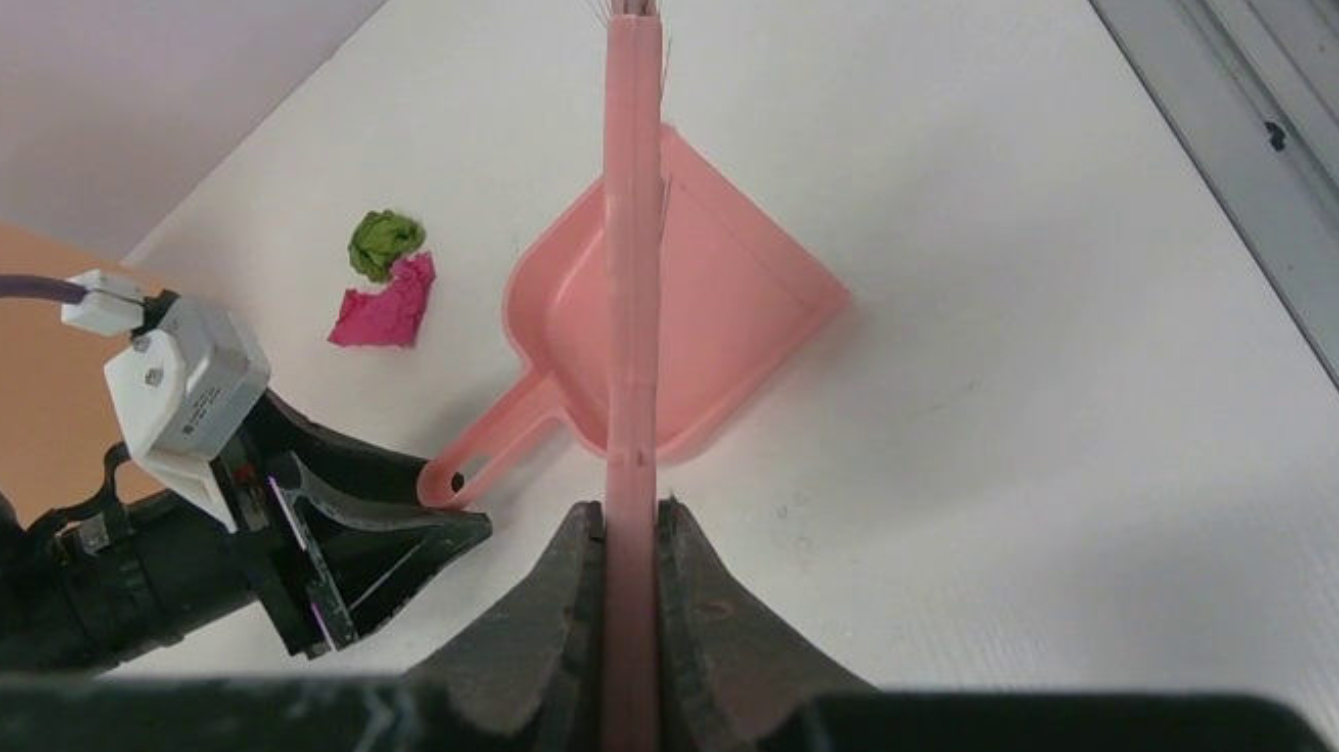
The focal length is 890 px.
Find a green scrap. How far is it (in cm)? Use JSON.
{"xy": [389, 233], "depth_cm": 52.3}
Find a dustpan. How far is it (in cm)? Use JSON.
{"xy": [751, 293], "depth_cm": 38.8}
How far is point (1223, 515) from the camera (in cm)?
27.4
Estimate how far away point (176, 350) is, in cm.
27.9
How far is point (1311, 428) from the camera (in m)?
0.27
